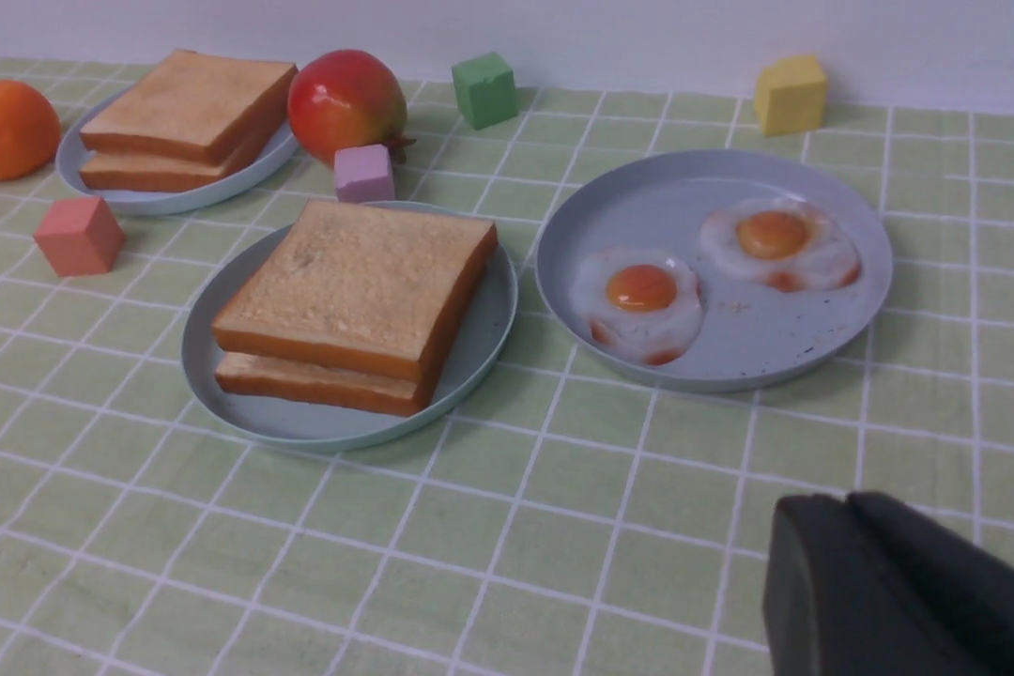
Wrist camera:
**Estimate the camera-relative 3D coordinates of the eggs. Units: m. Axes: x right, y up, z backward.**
0.078, 0.030, -0.458

